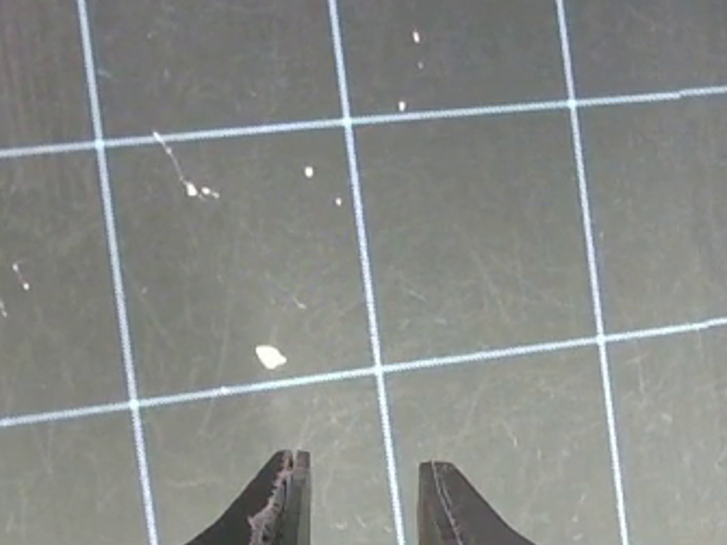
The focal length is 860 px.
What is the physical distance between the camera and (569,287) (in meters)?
0.387

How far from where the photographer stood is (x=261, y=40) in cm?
37.6

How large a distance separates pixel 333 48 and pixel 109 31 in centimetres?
9.3

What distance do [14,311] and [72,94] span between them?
0.092 meters

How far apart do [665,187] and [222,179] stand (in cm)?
20.2

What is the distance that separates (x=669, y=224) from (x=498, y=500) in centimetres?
15.1

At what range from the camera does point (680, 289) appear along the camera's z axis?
39.6 centimetres

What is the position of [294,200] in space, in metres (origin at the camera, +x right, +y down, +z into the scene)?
(-0.029, -0.030, 0.371)

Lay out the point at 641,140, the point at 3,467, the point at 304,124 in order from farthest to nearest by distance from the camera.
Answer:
the point at 641,140, the point at 304,124, the point at 3,467

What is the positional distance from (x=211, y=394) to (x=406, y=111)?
0.489 ft

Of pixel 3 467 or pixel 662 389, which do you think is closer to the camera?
pixel 3 467

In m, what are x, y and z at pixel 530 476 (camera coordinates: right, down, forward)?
(0.076, 0.092, 0.376)

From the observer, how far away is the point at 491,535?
9.9 centimetres

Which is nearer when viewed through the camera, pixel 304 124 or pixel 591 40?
pixel 304 124

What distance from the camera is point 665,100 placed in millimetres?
404

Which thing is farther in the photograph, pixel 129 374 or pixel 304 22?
pixel 304 22

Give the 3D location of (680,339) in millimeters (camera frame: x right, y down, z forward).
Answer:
(148, 32, 394)

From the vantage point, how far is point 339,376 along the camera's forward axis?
367 mm

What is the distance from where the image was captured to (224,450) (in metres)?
0.356

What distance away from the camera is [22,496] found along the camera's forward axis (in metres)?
0.341

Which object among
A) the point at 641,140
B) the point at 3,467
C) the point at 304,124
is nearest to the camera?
the point at 3,467

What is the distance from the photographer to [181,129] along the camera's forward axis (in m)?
0.367

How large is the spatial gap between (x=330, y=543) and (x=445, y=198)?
159mm
